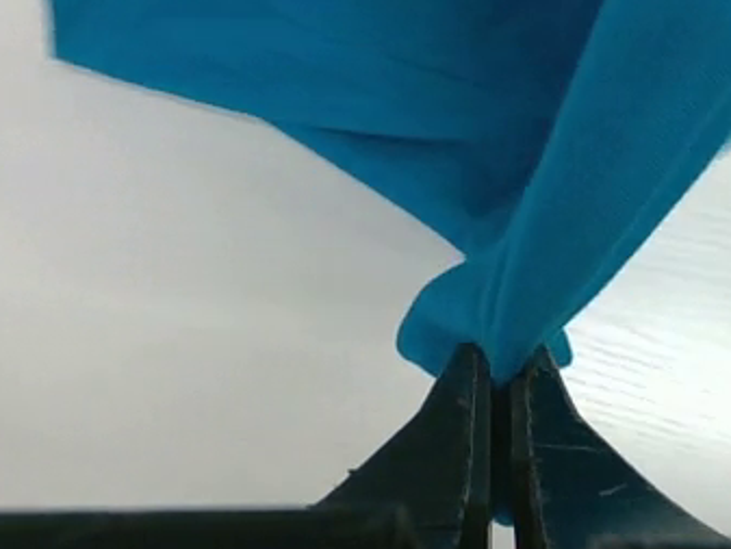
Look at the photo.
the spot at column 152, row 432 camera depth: 379 millimetres
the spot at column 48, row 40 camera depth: 335 millimetres
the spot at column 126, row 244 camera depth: 354 millimetres
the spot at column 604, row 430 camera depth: 333 millimetres
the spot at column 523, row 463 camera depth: 92 millimetres
